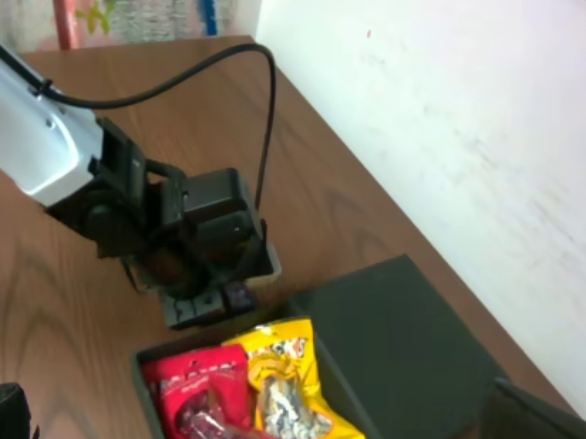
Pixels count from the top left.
**Question:** From the camera, which is not to the right of the other, the yellow packet near (296, 416) or the lid near (410, 358)?
**Answer:** the yellow packet

**Question:** Splitting the picture with one vertical line so the yellow packet near (296, 416) and the lid near (410, 358) land on different sides, which side gets the lid near (410, 358): right or left?
**Answer:** right

